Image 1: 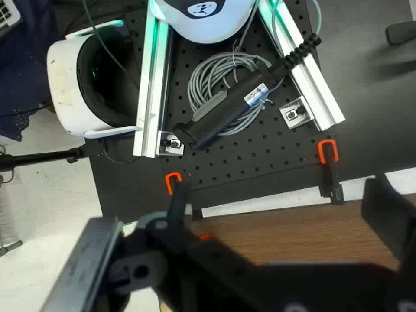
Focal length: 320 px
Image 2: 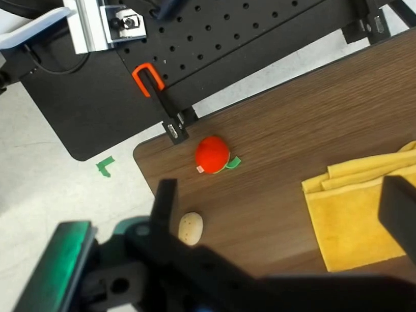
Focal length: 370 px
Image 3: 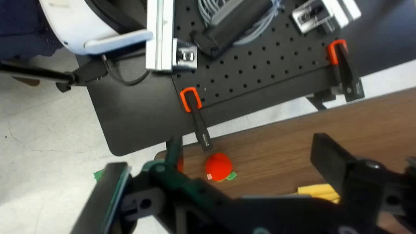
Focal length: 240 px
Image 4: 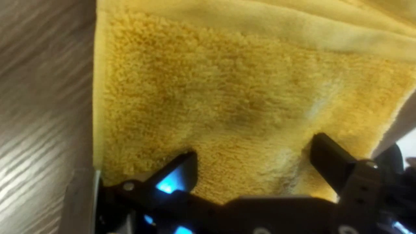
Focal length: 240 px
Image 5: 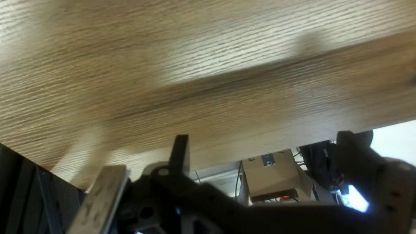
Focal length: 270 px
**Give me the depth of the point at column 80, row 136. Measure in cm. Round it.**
28

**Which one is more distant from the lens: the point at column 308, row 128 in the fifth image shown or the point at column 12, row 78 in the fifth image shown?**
point at column 308, row 128 in the fifth image shown

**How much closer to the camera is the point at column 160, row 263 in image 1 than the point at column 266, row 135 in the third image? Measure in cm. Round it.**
38

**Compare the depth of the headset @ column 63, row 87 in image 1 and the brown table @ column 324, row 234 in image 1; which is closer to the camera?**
headset

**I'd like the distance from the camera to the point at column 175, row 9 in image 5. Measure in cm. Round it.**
18

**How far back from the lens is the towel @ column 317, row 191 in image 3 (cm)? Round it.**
51

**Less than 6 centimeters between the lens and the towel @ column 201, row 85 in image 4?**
no

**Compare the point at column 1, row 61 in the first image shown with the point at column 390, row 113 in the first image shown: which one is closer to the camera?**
point at column 390, row 113 in the first image shown

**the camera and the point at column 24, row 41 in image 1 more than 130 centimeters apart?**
no

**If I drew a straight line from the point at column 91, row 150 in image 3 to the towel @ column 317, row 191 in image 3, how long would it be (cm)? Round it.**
103

